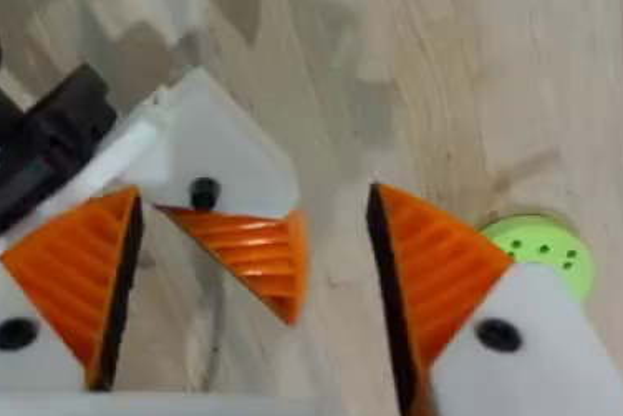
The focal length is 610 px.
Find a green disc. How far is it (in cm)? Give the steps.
Location: (536, 241)
Endpoints: (501, 219), (593, 278)
Span in pixels = √((593 − 501)² + (278 − 219)²) = 109 px
True span ≈ 7.4 cm
Distance = focal length × true span ÷ span in pixels = 610 × 7.4 ÷ 109 = 41.4 cm
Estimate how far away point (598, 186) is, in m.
0.396
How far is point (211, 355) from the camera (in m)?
0.446
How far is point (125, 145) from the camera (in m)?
0.178
